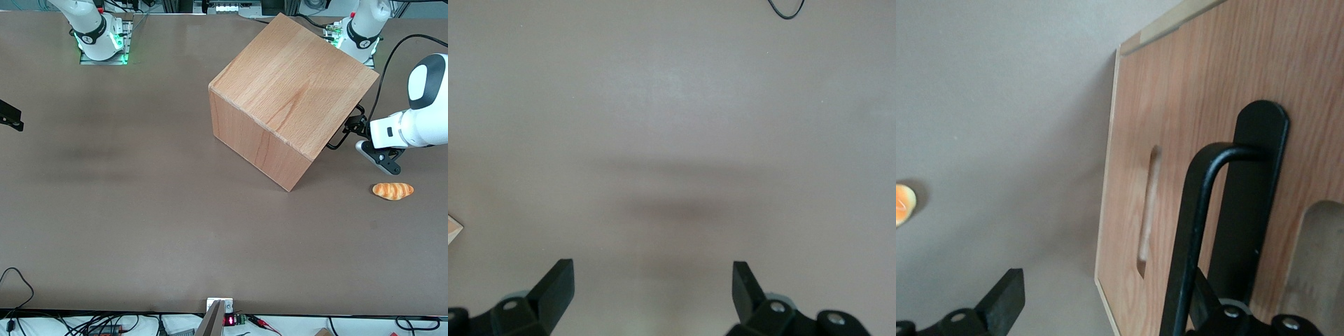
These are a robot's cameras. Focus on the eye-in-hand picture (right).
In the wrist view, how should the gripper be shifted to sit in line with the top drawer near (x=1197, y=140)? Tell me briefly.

Just 0.061 metres to the right and 0.070 metres up.

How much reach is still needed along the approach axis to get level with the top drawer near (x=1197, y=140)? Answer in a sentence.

That'd be 0.025 metres.

